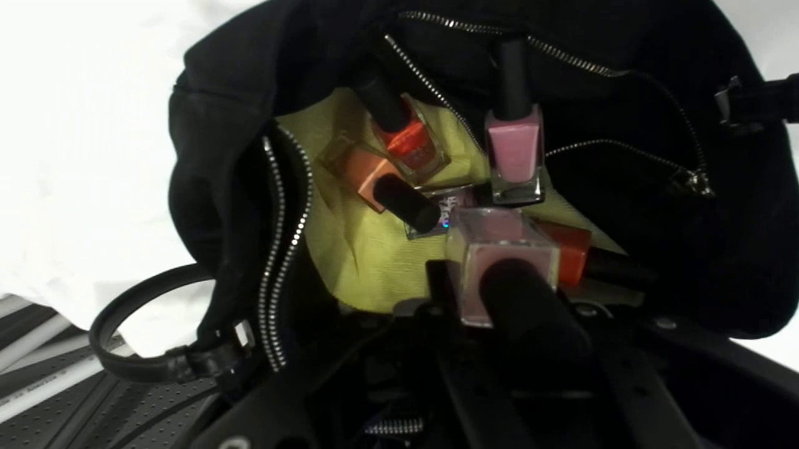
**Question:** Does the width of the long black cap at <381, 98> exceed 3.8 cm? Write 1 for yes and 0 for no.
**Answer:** 0

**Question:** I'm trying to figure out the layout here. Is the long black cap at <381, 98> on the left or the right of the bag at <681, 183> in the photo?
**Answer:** Left

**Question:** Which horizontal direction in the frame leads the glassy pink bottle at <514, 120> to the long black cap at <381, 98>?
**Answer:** Left

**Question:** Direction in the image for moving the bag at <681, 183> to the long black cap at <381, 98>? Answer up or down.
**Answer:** Up

